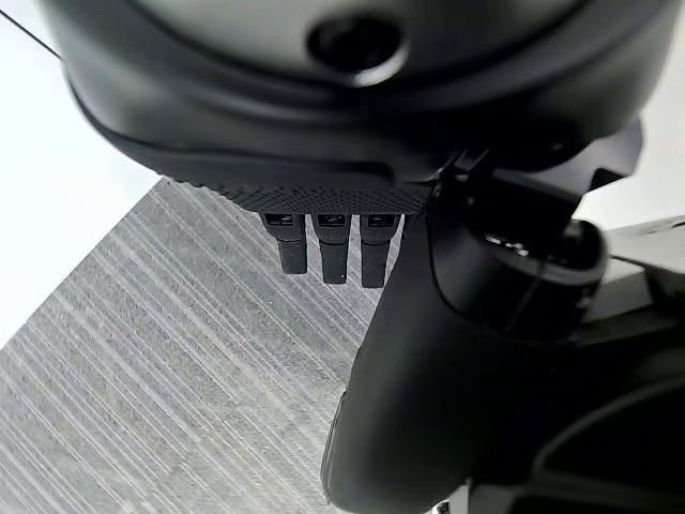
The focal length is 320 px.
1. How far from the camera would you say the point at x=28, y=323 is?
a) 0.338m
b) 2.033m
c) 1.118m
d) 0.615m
d)
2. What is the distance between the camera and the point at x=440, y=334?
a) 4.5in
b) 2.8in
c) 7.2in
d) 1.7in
b)
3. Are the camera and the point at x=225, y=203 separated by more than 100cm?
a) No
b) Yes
a)
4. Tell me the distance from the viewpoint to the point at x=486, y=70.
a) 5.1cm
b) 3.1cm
a)
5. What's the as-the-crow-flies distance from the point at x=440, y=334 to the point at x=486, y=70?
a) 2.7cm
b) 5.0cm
b)
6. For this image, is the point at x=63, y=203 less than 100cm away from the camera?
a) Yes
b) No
a)
